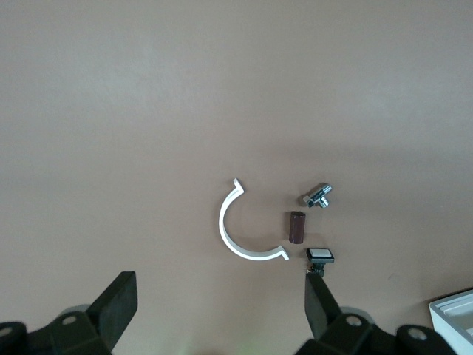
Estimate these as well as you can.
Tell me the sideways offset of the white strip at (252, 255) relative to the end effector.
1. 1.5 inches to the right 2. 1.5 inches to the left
1
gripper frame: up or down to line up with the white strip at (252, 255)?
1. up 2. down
2
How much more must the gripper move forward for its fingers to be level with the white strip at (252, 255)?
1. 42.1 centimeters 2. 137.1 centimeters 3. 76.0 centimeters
1
